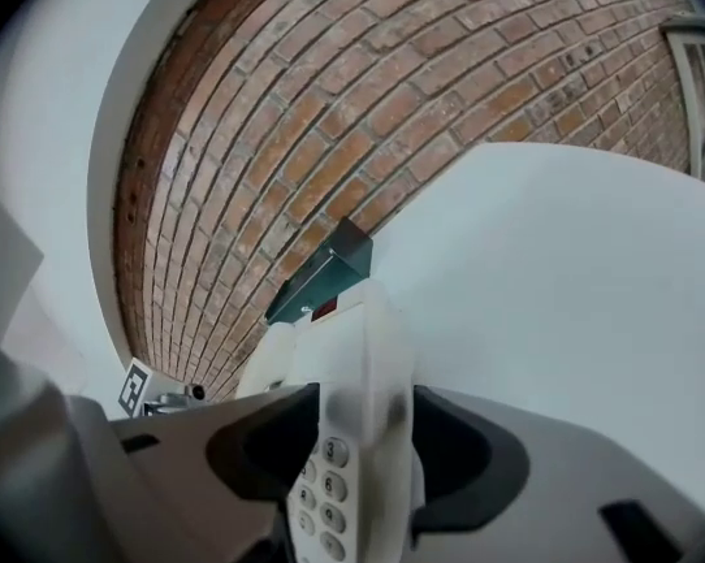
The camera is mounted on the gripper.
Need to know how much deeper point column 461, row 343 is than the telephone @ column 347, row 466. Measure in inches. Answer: Depth difference is 2.4 in.
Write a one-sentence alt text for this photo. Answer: A gripper holds a white device with a numbered keypad in front of a brick wall.
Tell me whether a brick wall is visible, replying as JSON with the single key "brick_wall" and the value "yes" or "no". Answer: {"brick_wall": "yes"}
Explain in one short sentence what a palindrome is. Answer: A palindrome is a word or phrase that reads the same forwards and backwards.
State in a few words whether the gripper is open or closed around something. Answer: Closed around an object
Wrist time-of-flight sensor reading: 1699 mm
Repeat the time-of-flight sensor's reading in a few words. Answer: 1699 mm
